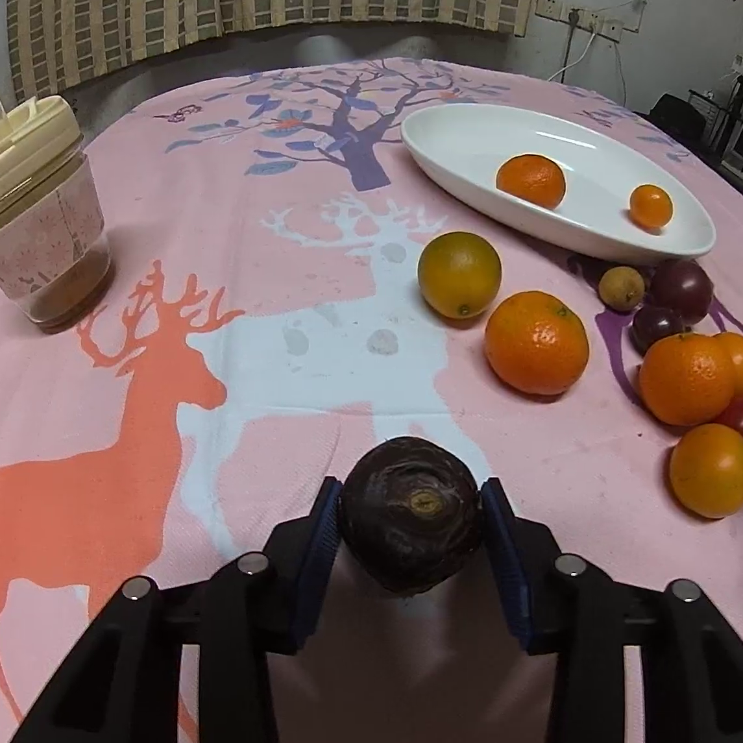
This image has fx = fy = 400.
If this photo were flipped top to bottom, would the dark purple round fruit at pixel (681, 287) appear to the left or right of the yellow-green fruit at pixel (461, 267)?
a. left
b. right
b. right
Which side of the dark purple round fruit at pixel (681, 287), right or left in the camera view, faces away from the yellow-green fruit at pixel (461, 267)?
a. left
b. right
b. right
